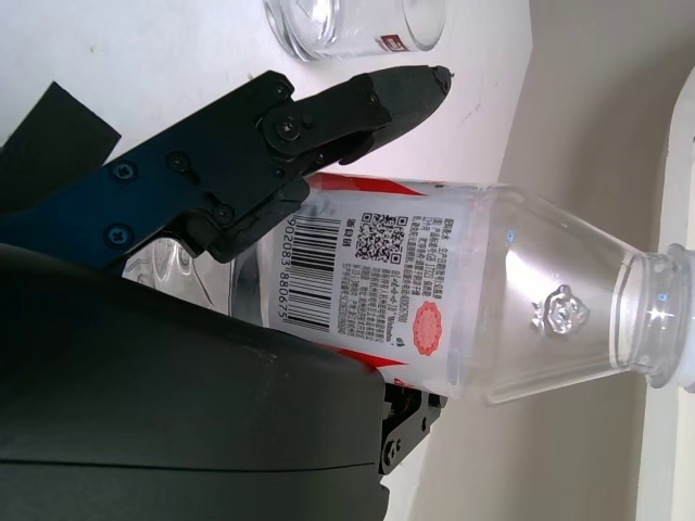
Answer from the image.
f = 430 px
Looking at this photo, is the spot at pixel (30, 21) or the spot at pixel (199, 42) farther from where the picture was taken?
The spot at pixel (199, 42)
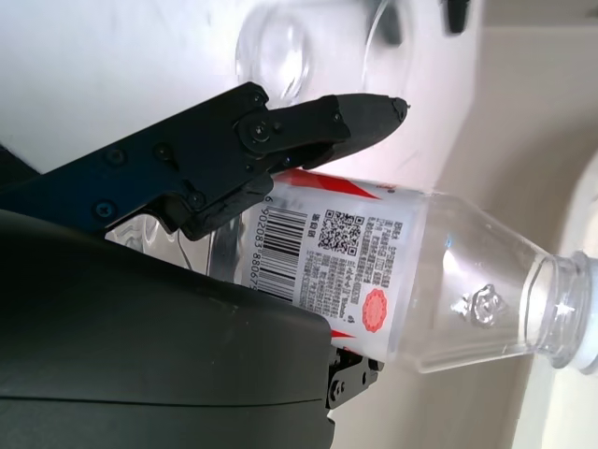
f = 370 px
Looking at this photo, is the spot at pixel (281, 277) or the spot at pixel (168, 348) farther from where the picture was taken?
The spot at pixel (281, 277)
